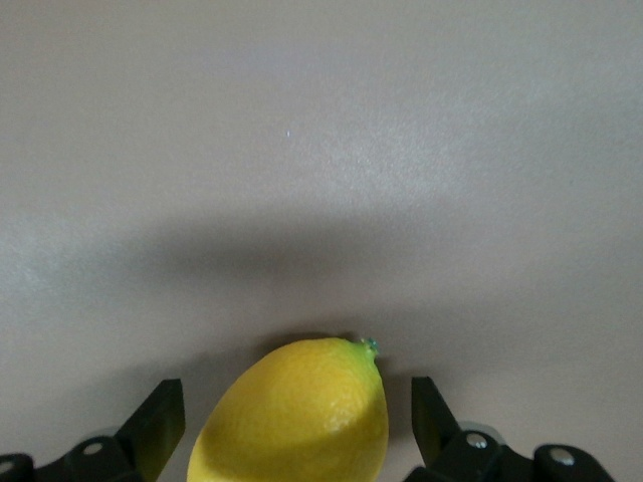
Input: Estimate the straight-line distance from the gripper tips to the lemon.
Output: Roughly 3.4cm.
